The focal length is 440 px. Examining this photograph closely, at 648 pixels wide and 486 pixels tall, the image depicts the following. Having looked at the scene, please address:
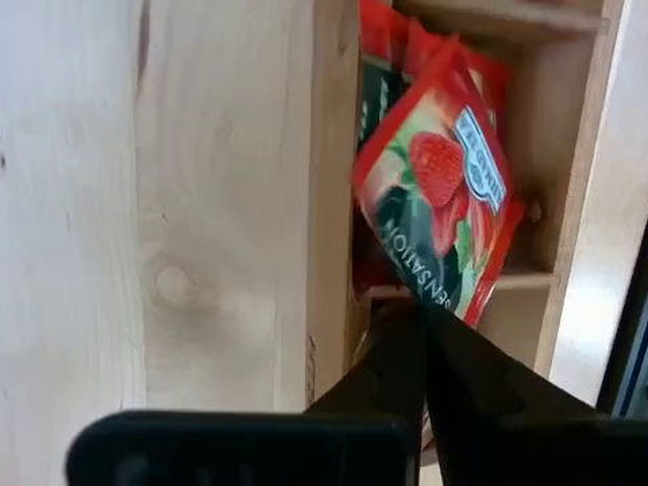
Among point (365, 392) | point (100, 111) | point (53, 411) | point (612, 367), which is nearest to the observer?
point (365, 392)

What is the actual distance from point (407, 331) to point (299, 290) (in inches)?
3.49

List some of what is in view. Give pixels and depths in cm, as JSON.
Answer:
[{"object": "red strawberry sachet", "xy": [434, 203], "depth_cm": 10.0}]

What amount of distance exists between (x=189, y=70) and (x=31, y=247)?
0.238 feet

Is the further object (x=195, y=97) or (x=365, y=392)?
(x=195, y=97)

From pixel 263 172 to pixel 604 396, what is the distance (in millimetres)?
234

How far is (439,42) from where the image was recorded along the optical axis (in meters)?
0.104

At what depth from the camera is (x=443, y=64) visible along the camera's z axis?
4.02 inches

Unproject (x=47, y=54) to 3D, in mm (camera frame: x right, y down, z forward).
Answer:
(-76, -52, 129)

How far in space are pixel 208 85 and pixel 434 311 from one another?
10.0 centimetres

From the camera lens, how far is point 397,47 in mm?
98

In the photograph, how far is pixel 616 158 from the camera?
0.194m

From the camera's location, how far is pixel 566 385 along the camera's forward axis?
8.97 inches

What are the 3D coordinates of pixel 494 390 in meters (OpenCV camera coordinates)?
(0.025, 0.021, 0.060)

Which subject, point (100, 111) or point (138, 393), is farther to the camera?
point (138, 393)

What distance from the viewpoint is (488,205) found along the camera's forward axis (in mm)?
109

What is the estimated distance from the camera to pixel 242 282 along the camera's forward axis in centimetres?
16.3

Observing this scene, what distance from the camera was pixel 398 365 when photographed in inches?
2.74
